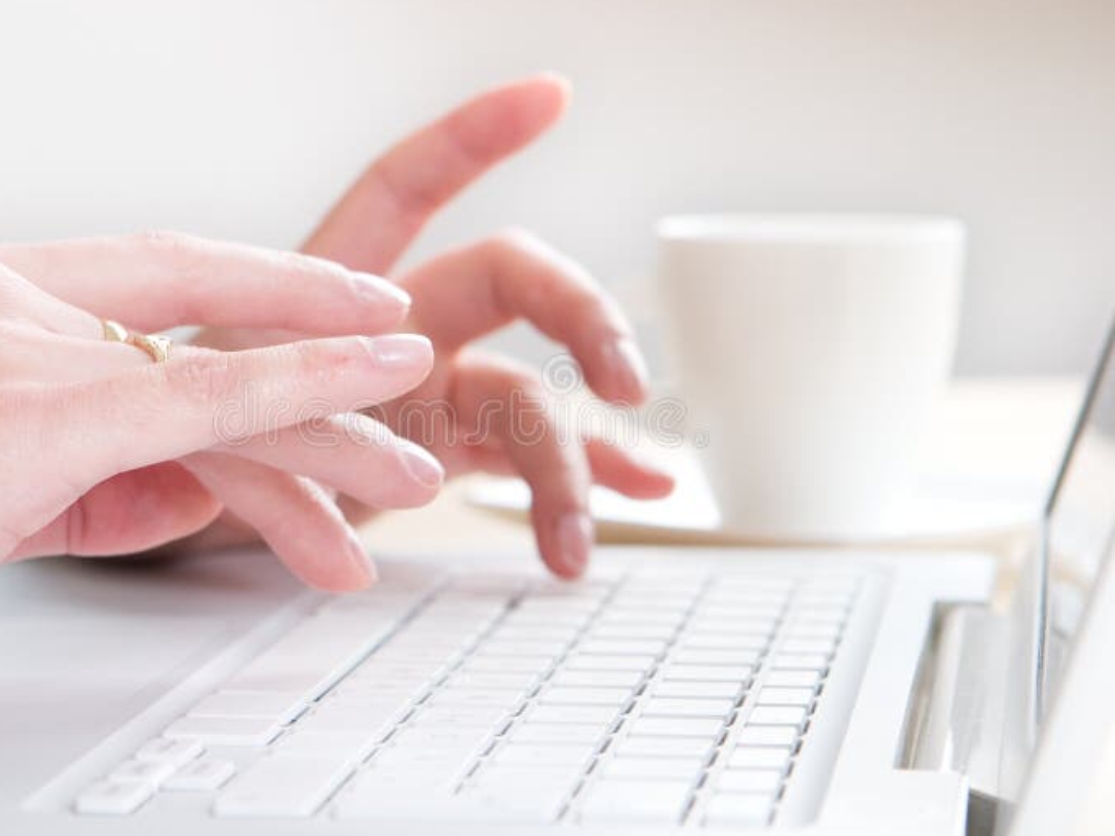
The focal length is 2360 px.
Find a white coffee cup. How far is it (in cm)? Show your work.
Pixel: (808, 359)
Edge pixels: (798, 535), (814, 215)
Size in the image = √((814 − 798)² + (535 − 215)²) = 320 px
Actual size ≈ 7.3 cm
Depth = focal length × actual size / size in the image = 2360 × 7.3 / 320 = 53.8 cm
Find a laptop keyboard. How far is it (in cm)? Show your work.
Pixel: (512, 707)
Edge pixels: (80, 792), (826, 668)
Size in the image = √((826 − 80)² + (792 − 668)²) = 756 px
Actual size ≈ 11.8 cm
Depth = focal length × actual size / size in the image = 2360 × 11.8 / 756 = 36.8 cm
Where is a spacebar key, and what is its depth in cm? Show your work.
Pixel: (314, 655)
Edge pixels: (226, 691), (398, 615)
Size in the image = √((398 − 226)² + (691 − 615)²) = 188 px
Actual size ≈ 3.2 cm
Depth = focal length × actual size / size in the image = 2360 × 3.2 / 188 = 40.2 cm
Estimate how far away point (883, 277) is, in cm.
52.9
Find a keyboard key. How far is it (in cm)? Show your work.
Pixel: (283, 786)
Edge pixels: (214, 805), (358, 761)
Size in the image = √((358 − 214)² + (805 − 761)²) = 151 px
Actual size ≈ 2.1 cm
Depth = focal length × actual size / size in the image = 2360 × 2.1 / 151 = 32.8 cm
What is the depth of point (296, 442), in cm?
40.4
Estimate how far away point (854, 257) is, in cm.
52.7
